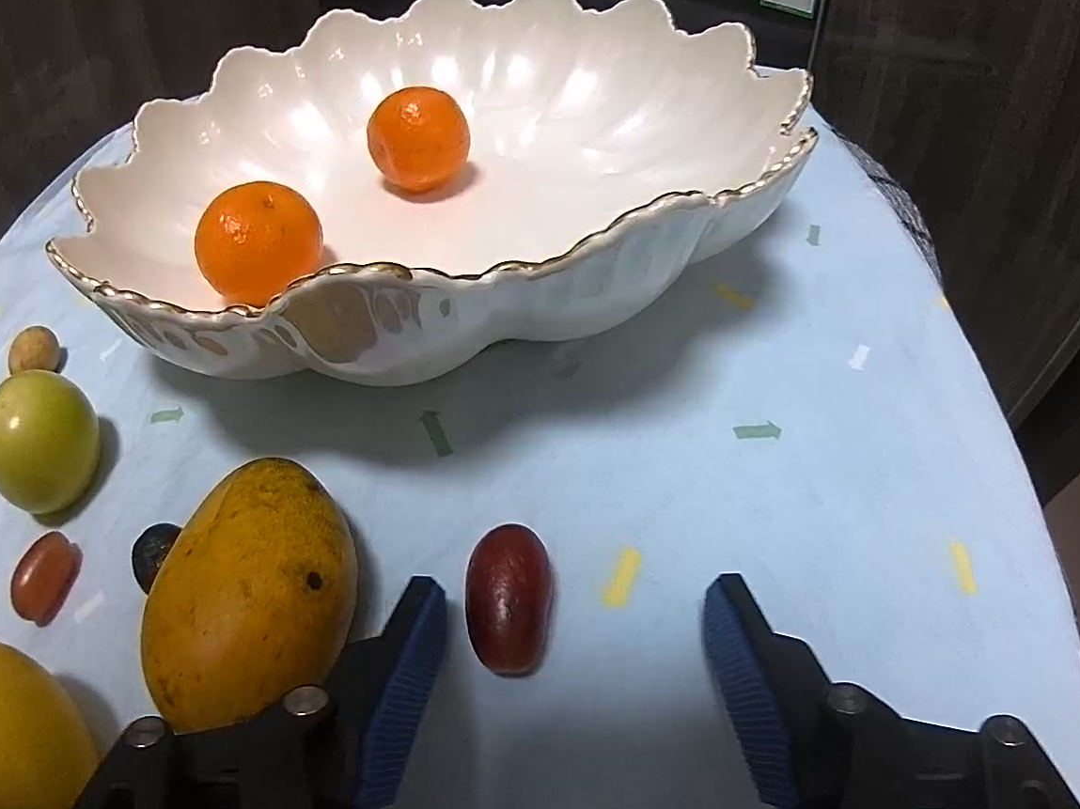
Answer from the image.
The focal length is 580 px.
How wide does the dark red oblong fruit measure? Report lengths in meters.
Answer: Somewhere near 0.019 meters.
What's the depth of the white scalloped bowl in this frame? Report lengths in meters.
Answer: Roughly 0.119 meters from the viewpoint.
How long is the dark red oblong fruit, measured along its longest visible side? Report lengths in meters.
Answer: Estimated 0.034 meters.
